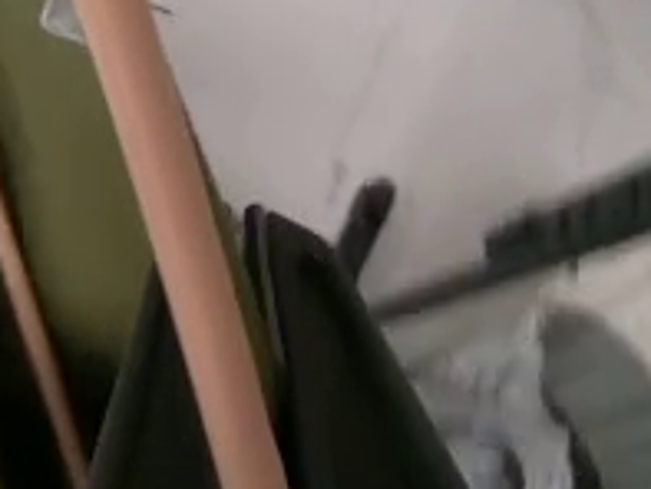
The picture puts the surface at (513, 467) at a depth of 2.3 feet.
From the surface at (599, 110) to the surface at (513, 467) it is 2.5 feet.
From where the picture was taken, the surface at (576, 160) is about 4.4 feet away.
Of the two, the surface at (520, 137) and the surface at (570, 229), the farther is the surface at (520, 137).
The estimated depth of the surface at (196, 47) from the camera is 4.0 feet.
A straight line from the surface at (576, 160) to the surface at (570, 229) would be 2.3 feet long.
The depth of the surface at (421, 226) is 4.1 feet.
